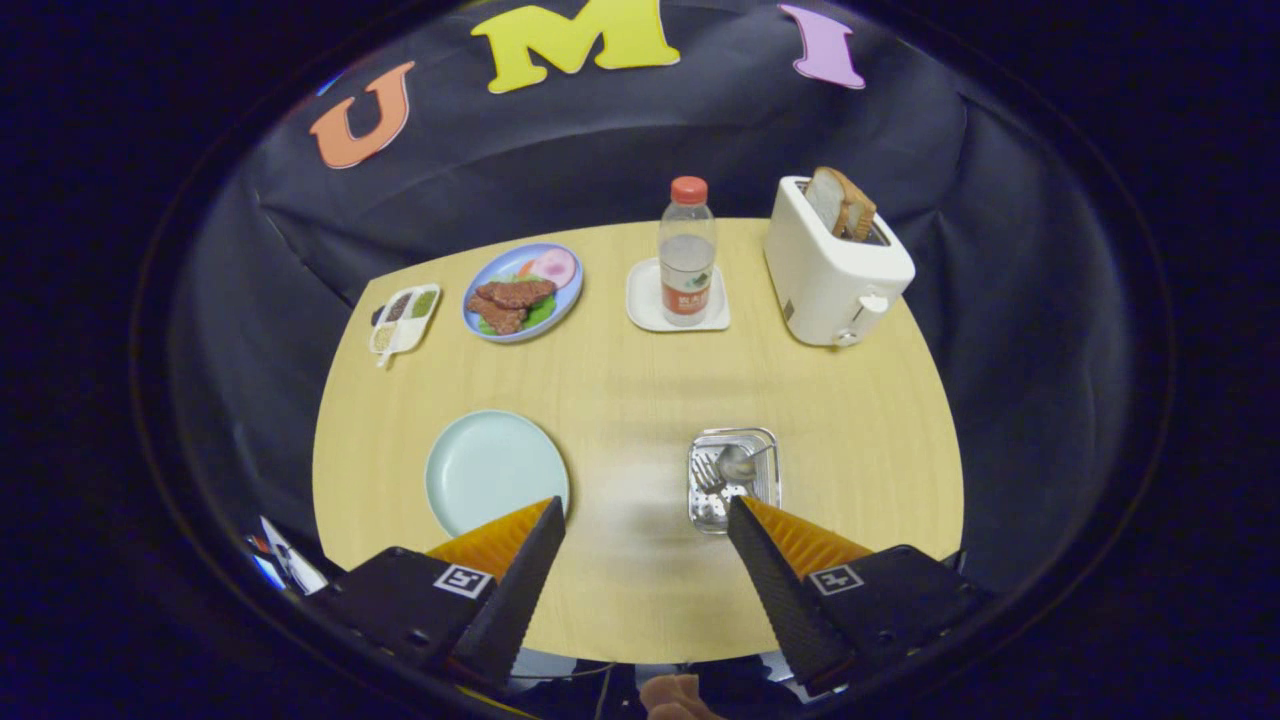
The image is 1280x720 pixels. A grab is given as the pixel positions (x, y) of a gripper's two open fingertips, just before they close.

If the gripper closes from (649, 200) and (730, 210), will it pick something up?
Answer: Yes

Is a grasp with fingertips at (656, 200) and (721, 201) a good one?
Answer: Yes

